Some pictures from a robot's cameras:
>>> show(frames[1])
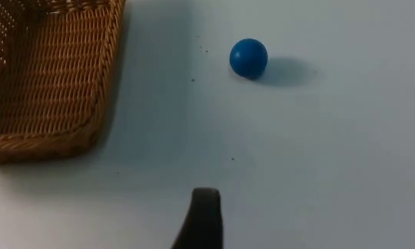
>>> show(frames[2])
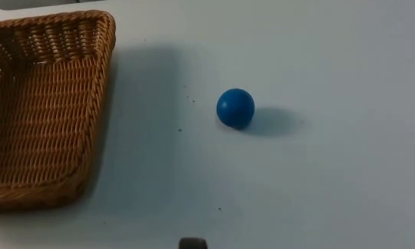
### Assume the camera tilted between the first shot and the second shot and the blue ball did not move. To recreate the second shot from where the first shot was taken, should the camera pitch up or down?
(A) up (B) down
A

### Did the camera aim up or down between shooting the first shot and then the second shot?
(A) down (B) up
B

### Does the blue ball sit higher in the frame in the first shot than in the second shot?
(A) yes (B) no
A

